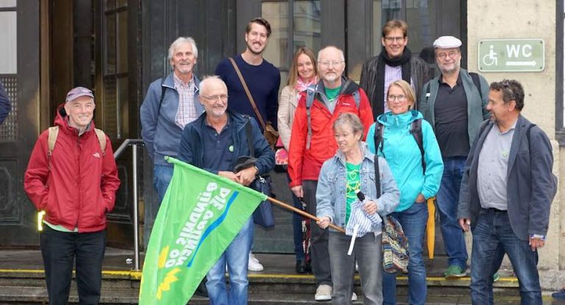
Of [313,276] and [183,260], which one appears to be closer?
[183,260]

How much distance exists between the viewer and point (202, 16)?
967 cm

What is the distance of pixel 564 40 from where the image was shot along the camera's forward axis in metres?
8.65

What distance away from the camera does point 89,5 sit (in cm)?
1098

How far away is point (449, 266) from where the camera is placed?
8227 mm

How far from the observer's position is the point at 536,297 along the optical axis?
673 centimetres

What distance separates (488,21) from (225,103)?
8.80 ft

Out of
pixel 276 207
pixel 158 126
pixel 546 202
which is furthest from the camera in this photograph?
pixel 276 207

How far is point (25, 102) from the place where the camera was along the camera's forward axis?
409 inches

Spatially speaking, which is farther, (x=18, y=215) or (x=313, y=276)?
(x=18, y=215)

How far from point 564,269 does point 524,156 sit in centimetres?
232

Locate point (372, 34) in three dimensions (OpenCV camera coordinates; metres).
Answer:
(0.82, -1.07, 9.49)

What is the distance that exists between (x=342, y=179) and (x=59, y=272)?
2.07 m

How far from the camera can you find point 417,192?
7.20 m

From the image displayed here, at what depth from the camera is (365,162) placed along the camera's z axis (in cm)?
695

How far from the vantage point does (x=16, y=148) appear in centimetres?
1041

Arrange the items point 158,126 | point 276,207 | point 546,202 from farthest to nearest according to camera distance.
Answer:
1. point 276,207
2. point 158,126
3. point 546,202

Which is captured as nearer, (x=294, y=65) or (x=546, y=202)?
(x=546, y=202)

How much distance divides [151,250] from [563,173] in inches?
142

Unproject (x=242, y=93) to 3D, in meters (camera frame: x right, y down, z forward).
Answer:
(-0.32, -0.46, 8.27)

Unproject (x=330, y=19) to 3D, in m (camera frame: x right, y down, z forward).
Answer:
(0.44, -1.22, 9.56)

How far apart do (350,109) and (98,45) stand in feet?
12.7

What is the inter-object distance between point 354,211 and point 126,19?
418cm
